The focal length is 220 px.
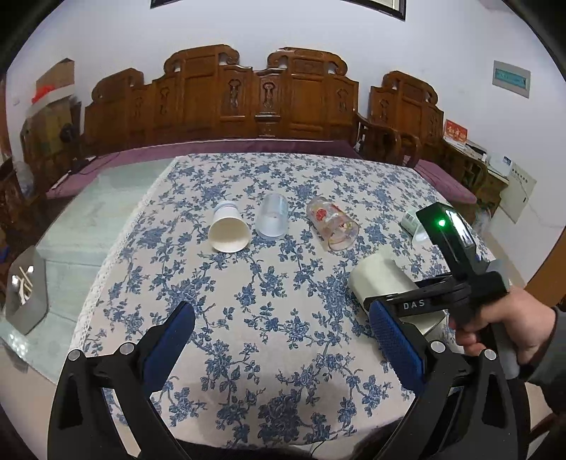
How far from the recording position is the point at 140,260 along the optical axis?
33.5 centimetres

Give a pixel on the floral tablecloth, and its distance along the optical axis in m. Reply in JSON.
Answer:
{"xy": [276, 318], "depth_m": 0.284}

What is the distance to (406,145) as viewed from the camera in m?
0.906

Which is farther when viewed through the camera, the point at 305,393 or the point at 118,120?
the point at 118,120

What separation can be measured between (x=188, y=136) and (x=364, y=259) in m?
1.404

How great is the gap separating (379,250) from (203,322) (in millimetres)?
342

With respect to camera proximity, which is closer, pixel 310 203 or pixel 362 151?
pixel 310 203

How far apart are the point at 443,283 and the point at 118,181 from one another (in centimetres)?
86.2

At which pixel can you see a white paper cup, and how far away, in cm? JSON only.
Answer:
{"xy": [228, 231], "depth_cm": 35.1}

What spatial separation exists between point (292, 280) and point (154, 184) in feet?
1.614

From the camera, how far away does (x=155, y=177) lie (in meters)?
0.585

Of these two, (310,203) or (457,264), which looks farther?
(310,203)

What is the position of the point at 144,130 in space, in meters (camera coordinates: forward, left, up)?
(1.164, 0.974, 0.779)

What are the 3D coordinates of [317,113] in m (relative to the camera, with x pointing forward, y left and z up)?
(1.230, -0.228, 0.822)

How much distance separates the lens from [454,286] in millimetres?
146

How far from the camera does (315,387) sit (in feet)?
0.704

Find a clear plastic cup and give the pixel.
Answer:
(271,219)

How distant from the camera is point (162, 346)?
7.4 centimetres

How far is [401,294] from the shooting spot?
193mm

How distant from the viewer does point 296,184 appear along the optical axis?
0.576 meters
